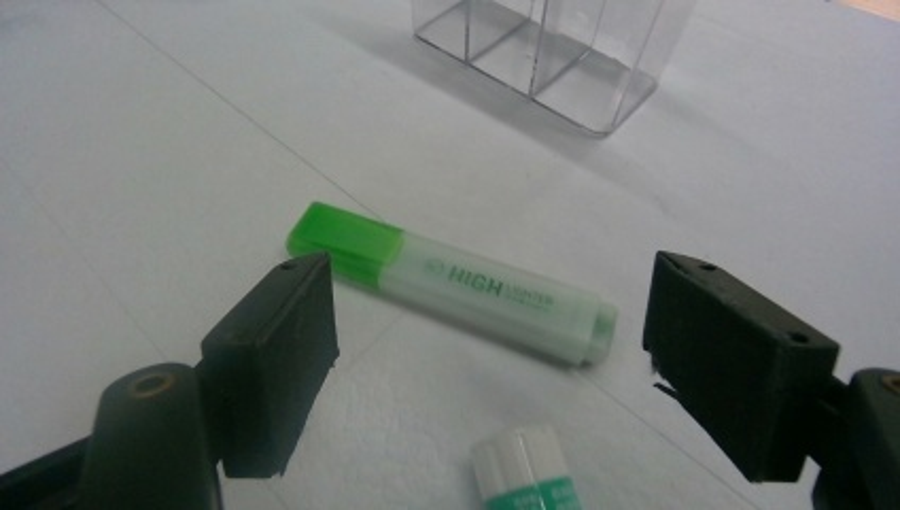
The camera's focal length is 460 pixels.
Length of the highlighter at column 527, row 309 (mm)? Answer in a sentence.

The maximum extent of the highlighter at column 527, row 309 is roughly 119 millimetres.

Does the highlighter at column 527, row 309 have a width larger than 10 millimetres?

yes

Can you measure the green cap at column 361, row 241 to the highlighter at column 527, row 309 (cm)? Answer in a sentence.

The segment joining the green cap at column 361, row 241 and the highlighter at column 527, row 309 has a length of 6.4 centimetres.

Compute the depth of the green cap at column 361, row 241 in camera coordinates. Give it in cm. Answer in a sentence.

Measured from the camera, the green cap at column 361, row 241 is 16.9 centimetres away.

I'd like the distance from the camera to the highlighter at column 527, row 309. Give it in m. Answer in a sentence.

In camera coordinates, the highlighter at column 527, row 309 has a depth of 0.155 metres.

